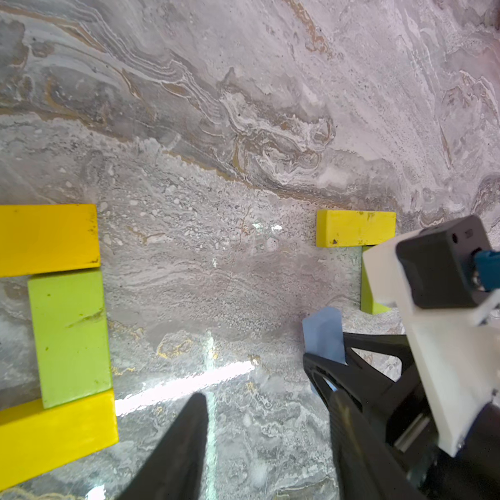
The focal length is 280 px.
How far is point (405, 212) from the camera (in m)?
0.301
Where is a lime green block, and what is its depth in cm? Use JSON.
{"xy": [68, 306], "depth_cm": 13.7}
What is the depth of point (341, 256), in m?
0.256
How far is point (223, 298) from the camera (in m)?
0.197
